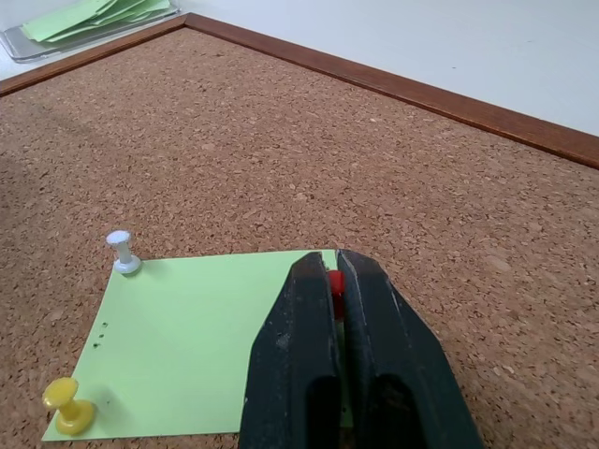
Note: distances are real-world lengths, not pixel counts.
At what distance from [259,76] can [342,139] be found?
7.6 centimetres

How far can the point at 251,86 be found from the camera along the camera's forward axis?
0.196 m

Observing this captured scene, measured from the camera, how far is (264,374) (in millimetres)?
62

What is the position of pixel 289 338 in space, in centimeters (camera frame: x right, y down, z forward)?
(-0.1, 2.1, 6.7)

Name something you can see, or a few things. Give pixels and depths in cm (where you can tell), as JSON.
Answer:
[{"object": "red pushpin", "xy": [334, 284]}, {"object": "green note", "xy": [187, 345], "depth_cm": 9.9}, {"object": "yellow pushpin", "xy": [64, 404], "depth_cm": 7.9}]

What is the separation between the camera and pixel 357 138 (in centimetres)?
15.7

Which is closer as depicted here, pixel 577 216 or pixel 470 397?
pixel 470 397

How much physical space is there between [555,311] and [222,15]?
32.1cm

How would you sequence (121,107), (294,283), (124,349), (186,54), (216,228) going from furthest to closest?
(186,54)
(121,107)
(216,228)
(124,349)
(294,283)

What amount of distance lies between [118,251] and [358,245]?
0.074 m

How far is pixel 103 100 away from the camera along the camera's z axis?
0.200 m

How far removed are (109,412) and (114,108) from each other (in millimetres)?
156

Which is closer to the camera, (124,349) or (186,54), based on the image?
(124,349)

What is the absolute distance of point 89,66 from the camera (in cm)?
23.3

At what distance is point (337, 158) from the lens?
14.9 centimetres

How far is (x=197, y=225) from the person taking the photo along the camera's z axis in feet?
0.424

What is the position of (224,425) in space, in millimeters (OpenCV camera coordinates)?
(-16, 47, 85)

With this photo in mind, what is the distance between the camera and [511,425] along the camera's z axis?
0.081 metres
